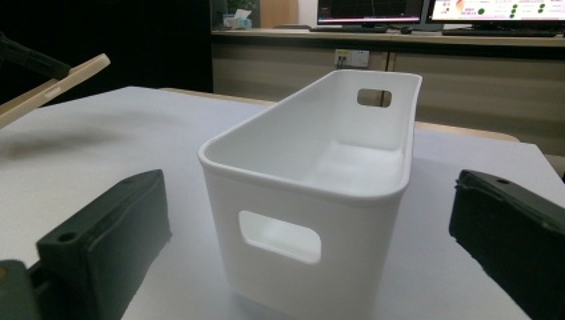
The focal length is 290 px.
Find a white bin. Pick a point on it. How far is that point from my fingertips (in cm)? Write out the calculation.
Where the fingertips would meet: pixel (304, 181), depth ≈ 11.2 cm
White bin: pixel (307, 168), depth ≈ 30.9 cm
Forward = object depth - fingertip depth = 30.9 - 11.2 = 19.7 cm
Right of the fingertips ≈ 1.8 cm
Down from the fingertips ≈ 0.1 cm
Straight-line distance = sqrt(forward^2 + right^2 + down^2) = sqrt(19.7^2 + 1.8^2 + 0.1^2) = 19.8 cm
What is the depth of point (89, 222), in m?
0.060
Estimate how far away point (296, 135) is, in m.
0.256
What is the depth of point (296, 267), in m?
0.141
